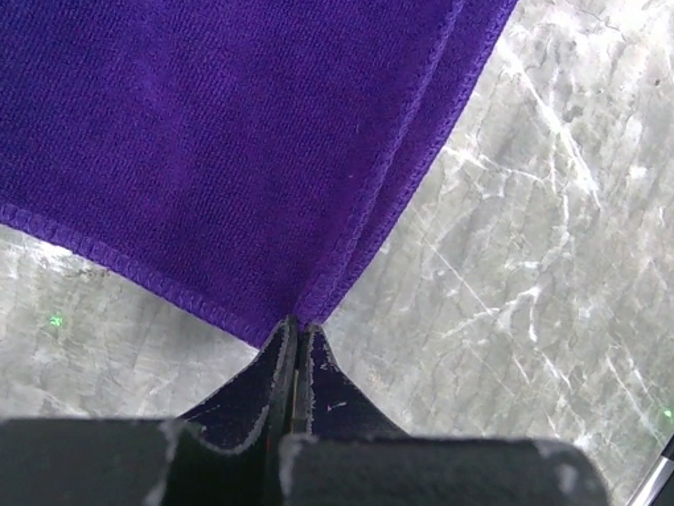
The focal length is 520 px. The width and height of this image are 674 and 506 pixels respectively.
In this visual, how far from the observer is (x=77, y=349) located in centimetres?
16.9

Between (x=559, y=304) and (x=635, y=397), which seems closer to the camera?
(x=559, y=304)

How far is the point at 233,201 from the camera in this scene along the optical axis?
165 millimetres

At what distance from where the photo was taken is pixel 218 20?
0.503ft

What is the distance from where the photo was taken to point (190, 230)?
0.536 ft

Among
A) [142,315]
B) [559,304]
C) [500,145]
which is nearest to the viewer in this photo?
[142,315]

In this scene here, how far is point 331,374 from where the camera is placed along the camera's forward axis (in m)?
0.102

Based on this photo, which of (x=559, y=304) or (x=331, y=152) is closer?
(x=331, y=152)

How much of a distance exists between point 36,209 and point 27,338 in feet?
0.146

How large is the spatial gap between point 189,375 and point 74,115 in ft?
0.304

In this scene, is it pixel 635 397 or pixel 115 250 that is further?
pixel 635 397

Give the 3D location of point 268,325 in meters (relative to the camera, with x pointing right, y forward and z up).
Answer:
(-0.023, 0.175, -0.025)

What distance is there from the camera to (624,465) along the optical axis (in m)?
0.250

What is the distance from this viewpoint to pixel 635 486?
0.836ft

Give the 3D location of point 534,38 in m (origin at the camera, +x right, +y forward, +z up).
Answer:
(0.071, 0.189, 0.077)

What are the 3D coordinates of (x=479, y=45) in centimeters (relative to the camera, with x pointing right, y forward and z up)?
(4.7, 17.5, 6.9)

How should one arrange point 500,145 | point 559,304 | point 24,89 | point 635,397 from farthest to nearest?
point 635,397
point 559,304
point 500,145
point 24,89

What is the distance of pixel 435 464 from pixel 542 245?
193 millimetres

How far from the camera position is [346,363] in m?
0.197

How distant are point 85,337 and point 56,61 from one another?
0.086m

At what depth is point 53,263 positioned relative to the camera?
0.530 feet

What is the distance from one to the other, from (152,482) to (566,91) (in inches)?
8.09

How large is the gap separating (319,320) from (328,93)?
0.075 metres
